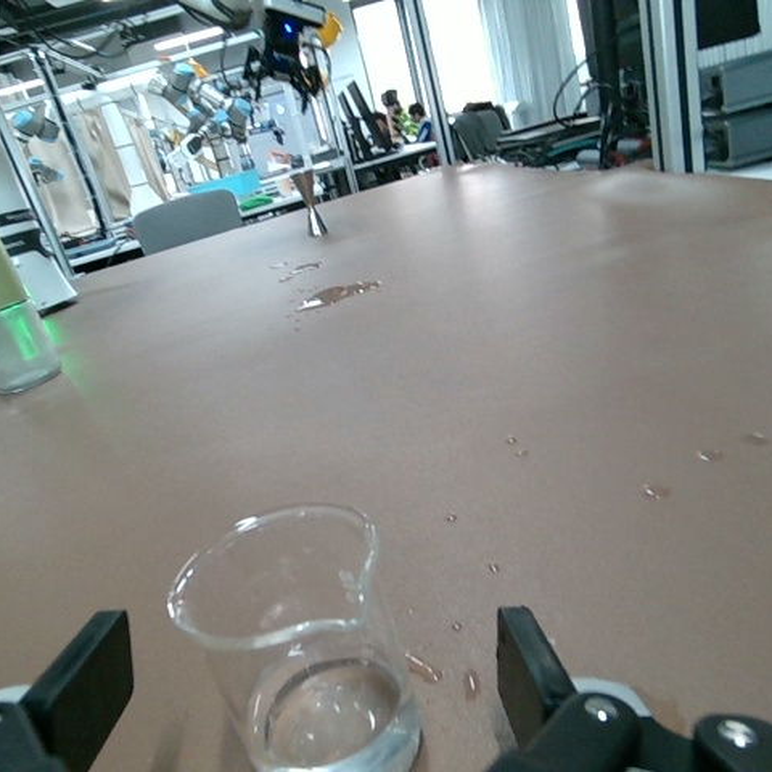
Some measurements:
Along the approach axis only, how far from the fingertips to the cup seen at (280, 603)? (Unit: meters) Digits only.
0.056

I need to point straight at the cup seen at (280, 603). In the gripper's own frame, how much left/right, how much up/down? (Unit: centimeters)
left by 1.6 / down by 2.4

